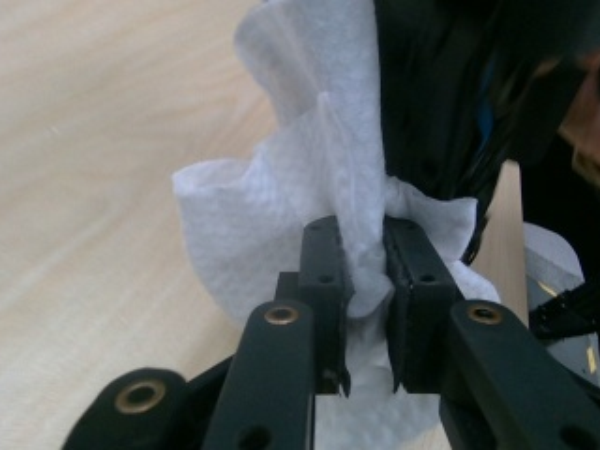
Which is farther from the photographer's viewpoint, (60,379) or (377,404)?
(60,379)

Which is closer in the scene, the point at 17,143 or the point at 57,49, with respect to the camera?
the point at 17,143

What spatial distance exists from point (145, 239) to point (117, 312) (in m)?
0.037

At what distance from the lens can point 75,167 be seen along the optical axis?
0.192 m

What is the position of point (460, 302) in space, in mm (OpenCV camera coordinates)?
(28, 14, 71)

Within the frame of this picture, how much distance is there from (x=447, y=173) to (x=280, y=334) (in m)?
0.061

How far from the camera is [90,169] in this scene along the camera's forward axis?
19.5cm

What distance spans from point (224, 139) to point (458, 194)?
169 mm

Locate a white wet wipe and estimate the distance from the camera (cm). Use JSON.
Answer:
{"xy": [317, 188], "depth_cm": 10.6}

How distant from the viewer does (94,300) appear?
0.158 metres

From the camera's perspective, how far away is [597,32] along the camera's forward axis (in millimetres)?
65

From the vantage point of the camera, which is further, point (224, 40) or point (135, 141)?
point (224, 40)

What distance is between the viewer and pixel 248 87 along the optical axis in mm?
294

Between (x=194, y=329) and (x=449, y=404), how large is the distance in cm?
11.7

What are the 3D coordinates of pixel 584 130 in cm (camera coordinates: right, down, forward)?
(12.1, -4.0, 16.6)

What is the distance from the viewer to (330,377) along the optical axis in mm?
78

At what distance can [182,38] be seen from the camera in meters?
0.299

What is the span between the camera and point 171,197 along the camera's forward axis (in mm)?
203
